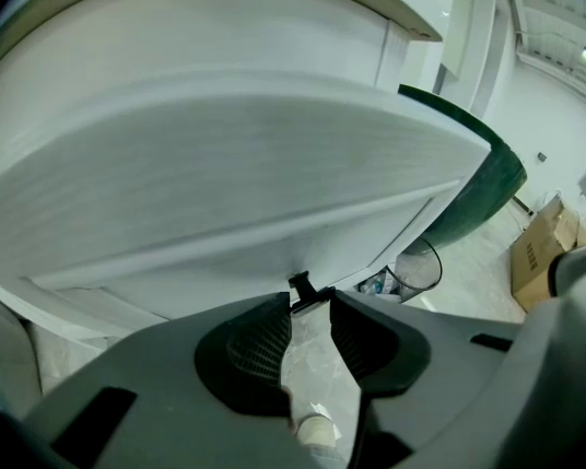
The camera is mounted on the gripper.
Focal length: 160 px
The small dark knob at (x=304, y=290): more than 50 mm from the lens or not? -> yes
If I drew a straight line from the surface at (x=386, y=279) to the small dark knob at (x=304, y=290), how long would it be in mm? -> 580 mm
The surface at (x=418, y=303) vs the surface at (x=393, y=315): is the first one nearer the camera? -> no
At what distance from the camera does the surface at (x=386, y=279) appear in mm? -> 557 mm
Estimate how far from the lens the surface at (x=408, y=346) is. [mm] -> 43 mm
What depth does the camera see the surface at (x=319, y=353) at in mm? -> 505 mm
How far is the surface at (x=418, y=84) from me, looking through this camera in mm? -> 532 mm
